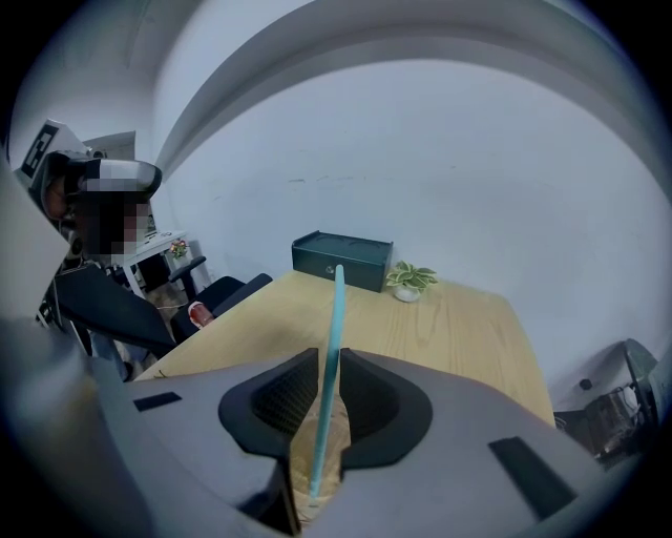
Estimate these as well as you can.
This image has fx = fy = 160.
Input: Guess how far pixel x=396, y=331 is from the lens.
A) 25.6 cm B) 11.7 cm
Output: A)
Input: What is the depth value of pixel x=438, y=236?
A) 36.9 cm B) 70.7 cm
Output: A)
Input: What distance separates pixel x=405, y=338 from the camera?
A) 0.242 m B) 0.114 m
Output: A)
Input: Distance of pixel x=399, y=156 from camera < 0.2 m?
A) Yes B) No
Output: B)
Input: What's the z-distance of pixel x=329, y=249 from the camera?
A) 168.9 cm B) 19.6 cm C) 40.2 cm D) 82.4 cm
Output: C)
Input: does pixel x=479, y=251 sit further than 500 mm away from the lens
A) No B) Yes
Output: A)
